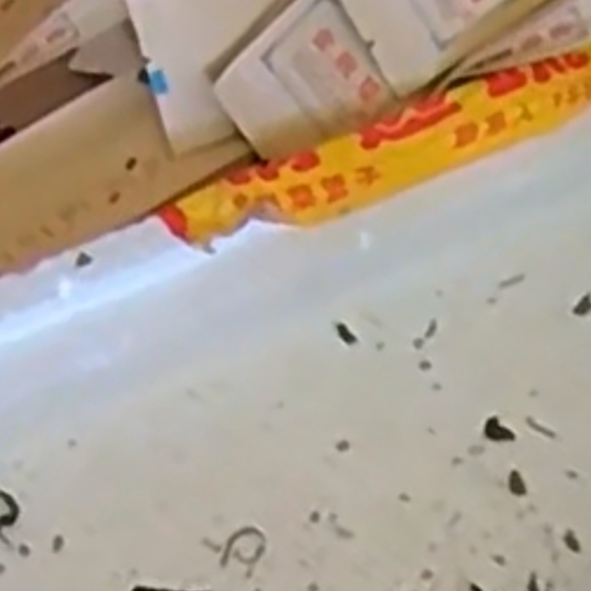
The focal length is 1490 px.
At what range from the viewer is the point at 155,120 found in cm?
46.0

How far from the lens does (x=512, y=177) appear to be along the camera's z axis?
0.48 metres

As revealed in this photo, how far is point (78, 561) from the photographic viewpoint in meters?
0.39

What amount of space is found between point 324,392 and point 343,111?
0.09 meters

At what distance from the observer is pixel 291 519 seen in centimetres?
40.6

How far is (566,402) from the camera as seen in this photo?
1.450 ft

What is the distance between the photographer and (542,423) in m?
0.44

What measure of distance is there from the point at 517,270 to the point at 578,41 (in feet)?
0.24

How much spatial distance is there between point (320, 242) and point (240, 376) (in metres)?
0.05

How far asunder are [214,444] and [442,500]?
0.06 meters

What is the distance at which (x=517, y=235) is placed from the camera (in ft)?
1.55

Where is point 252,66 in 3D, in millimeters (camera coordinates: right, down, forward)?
(-13, -69, 450)

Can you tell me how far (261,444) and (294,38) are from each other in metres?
0.13

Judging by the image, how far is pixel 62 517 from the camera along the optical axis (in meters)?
0.40

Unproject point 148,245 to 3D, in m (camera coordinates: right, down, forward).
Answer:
(-0.041, -0.014, 0.415)

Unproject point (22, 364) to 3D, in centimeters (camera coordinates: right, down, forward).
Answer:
(-7.3, 1.9, 39.8)

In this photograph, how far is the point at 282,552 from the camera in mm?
400
